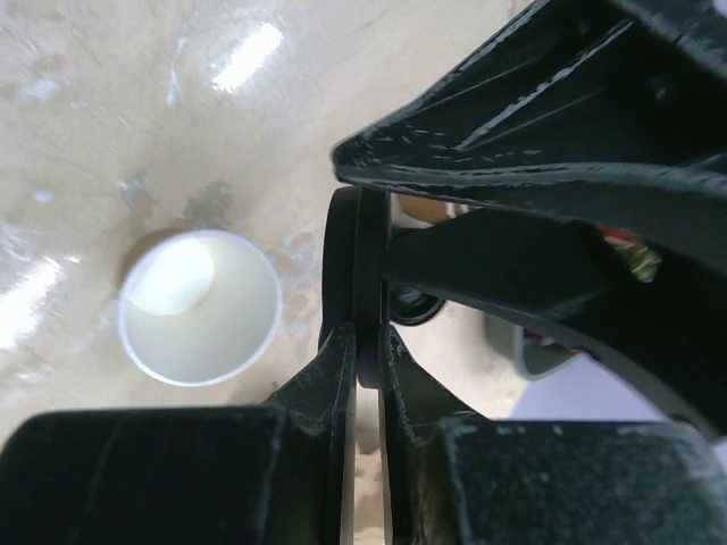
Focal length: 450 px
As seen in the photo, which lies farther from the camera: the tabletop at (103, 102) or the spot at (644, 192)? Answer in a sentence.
Comparing the tabletop at (103, 102) with the spot at (644, 192), the object at greater depth is the tabletop at (103, 102).
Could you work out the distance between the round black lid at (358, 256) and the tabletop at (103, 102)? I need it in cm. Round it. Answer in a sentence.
In the real scene, the round black lid at (358, 256) and the tabletop at (103, 102) are separated by 23 cm, point to point.
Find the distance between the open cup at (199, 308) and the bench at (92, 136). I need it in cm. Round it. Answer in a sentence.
The estimated distance from the bench at (92, 136) to the open cup at (199, 308) is 13 cm.
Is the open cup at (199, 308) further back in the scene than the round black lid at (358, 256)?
Yes.
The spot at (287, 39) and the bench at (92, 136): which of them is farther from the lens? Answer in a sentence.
Out of the spot at (287, 39) and the bench at (92, 136), the one further from the camera is the spot at (287, 39).
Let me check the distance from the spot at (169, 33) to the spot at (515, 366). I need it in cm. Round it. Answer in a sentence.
distance from the spot at (169, 33) to the spot at (515, 366) is roughly 45 cm
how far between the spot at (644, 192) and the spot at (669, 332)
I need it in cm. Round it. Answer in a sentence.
The 3D distance between the spot at (644, 192) and the spot at (669, 332) comes to 7 cm.
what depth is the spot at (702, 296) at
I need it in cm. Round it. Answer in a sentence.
The spot at (702, 296) has a depth from the camera of 12 cm.
